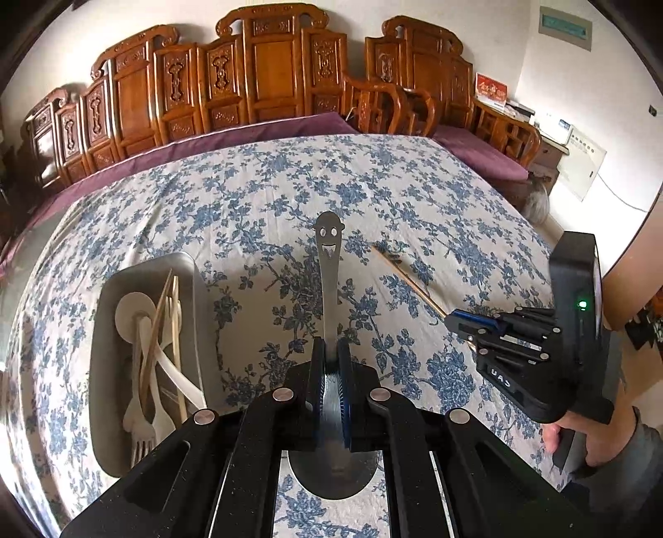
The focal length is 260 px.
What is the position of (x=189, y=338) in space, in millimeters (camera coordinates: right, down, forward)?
(-143, 57, 224)

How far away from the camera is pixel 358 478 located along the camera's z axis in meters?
0.097

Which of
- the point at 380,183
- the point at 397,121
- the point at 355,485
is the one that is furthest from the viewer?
the point at 397,121

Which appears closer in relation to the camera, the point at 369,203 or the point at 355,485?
the point at 355,485

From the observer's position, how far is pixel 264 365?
0.216 meters

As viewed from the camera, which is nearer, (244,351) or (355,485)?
(355,485)

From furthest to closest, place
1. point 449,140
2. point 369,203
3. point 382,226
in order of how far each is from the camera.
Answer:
point 449,140 → point 369,203 → point 382,226

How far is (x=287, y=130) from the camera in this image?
2.857ft

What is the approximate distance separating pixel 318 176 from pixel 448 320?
0.329 metres

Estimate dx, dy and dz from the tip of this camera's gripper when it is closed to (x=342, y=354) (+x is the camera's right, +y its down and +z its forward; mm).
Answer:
(5, -4, -26)

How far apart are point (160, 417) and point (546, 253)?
0.599 metres

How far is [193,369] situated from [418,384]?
8.22 inches

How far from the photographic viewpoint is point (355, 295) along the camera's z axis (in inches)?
10.60

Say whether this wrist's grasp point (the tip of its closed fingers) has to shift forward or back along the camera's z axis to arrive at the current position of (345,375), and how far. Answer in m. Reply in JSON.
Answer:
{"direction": "back", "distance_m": 0.041}

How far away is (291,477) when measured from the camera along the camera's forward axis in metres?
0.155

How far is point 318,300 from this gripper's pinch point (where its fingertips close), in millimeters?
134

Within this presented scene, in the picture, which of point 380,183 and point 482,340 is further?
point 380,183

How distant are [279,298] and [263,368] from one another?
0.253ft

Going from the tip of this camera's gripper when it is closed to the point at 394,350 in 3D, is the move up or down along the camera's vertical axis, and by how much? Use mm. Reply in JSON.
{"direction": "down", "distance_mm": 30}

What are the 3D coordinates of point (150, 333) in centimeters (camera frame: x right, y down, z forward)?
(-17.2, 4.9, 19.5)

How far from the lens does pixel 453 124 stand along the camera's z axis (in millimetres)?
1163

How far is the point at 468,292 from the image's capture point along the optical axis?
0.278m

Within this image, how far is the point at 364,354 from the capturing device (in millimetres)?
228

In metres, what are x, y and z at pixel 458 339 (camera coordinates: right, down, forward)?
(0.134, 0.060, 0.239)

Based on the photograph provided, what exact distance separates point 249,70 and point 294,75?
0.211m

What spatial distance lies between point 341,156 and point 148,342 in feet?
1.553

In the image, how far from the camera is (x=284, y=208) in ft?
1.180
